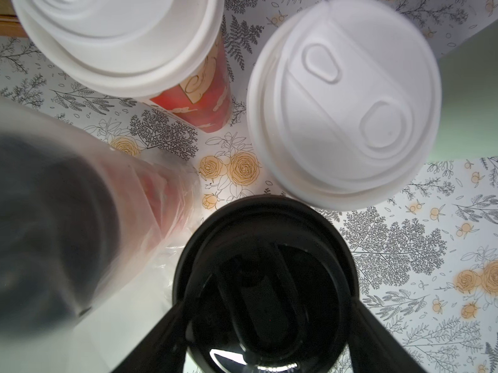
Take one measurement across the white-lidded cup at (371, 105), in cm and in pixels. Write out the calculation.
Real size ≈ 8.3 cm
Edges: (247, 105), (440, 105)
Size in pixels = 440 − 247 = 193 px
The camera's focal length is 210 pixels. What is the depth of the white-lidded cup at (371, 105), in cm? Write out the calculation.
Distance from the camera = focal length × real size / size in pixels = 210 × 8.3 / 193 = 9.0 cm
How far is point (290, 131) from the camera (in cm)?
8.8
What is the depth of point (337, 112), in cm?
8.7
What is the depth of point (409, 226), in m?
0.277
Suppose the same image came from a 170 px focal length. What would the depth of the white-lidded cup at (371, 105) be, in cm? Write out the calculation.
Distance from the camera = focal length × real size / size in pixels = 170 × 8.3 / 193 = 7.3 cm
